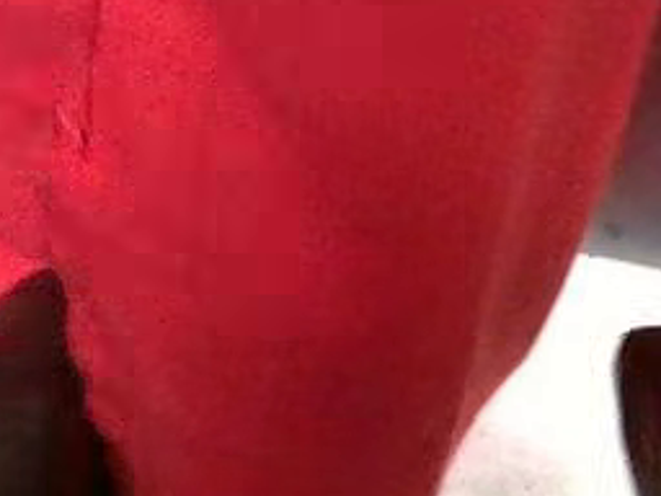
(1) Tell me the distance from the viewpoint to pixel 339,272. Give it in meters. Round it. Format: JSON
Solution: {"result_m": 0.06}
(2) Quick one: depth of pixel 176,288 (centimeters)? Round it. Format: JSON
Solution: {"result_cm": 6}
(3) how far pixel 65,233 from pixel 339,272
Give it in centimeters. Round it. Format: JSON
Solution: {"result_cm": 2}
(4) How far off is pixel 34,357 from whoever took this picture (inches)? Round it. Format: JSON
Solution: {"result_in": 3}
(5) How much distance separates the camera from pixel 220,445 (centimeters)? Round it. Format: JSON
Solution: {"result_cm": 6}
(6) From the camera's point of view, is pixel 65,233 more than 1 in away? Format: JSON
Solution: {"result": true}
